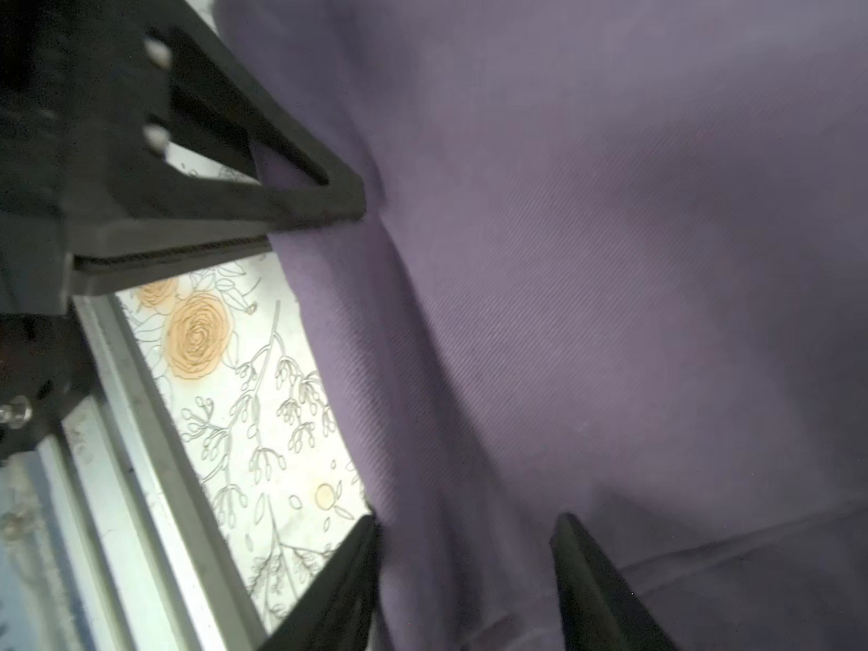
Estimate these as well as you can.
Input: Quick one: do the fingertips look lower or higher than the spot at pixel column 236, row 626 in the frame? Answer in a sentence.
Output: In the frame, the fingertips appear higher than the spot at pixel column 236, row 626.
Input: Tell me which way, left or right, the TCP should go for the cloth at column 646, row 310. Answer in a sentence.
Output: For alignment with the cloth at column 646, row 310, the direction of travel is right.
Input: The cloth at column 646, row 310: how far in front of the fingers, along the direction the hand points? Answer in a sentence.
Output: Depth-wise, along the approach, the cloth at column 646, row 310 lies in front of the fingers by 1.6 inches.
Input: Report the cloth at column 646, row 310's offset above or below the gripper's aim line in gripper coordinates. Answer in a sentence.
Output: The gripper's vertical error to the cloth at column 646, row 310, expressed in its own frame, is 1.6 inches up.
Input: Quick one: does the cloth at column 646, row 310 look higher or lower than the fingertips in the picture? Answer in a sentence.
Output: In the picture, the cloth at column 646, row 310 appears higher than the fingertips.
